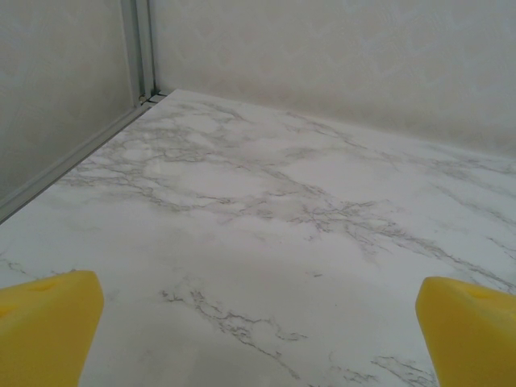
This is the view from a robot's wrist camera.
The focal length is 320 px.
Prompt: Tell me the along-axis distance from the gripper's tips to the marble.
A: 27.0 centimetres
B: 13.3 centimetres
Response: B

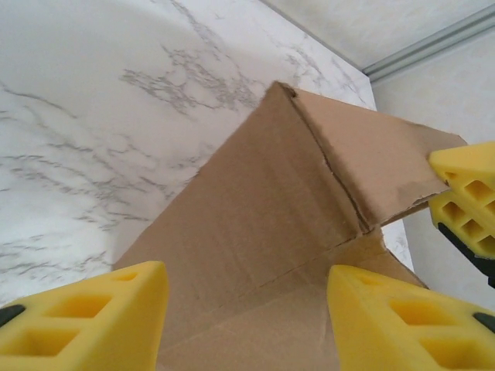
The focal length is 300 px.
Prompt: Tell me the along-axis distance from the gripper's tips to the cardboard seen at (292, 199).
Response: 0.9 centimetres

